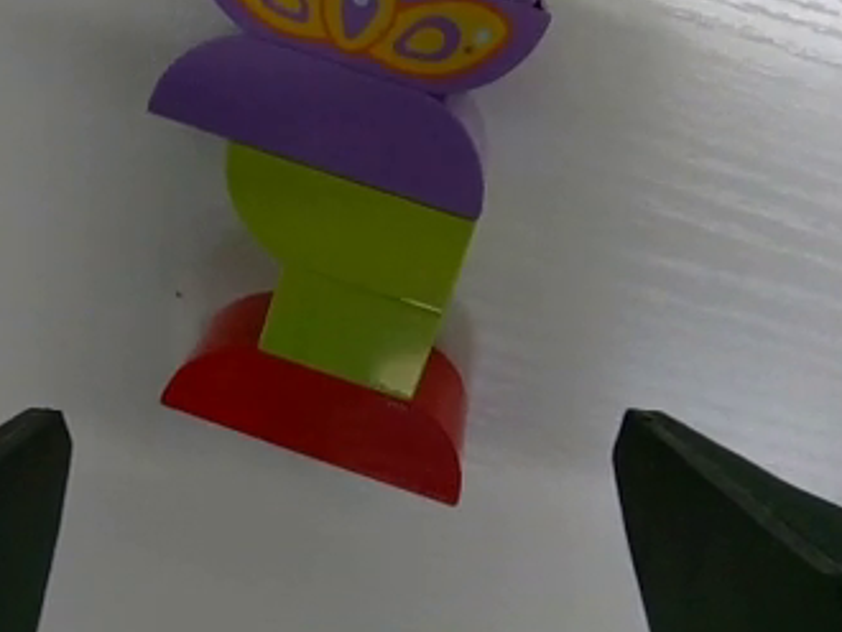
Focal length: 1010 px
[request] How long is the curved purple brick seen at x=264, y=95 in reality?
(A) 0.06 meters (B) 0.09 meters
[reply] A
[request] Can you estimate how wide the curved purple brick seen at x=264, y=95 actually is?
[reply] 0.02 meters.
[request] Find the depth of the curved purple brick seen at x=264, y=95.
(A) 0.18 meters (B) 0.25 meters
[reply] A
